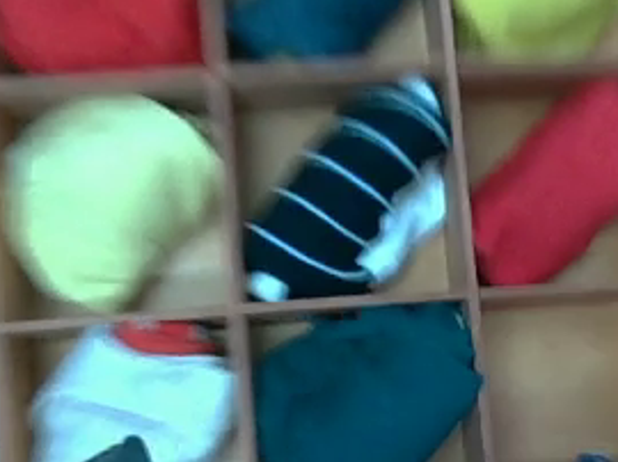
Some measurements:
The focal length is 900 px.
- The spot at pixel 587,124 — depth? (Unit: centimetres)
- 32.9 centimetres
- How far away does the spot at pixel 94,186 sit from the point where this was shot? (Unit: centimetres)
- 32.6 centimetres
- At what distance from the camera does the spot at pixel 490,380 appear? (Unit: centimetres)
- 35.5 centimetres
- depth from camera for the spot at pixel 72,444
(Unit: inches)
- 12.4 inches
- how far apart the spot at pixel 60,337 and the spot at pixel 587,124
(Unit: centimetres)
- 21.1 centimetres
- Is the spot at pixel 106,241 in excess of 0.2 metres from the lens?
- yes
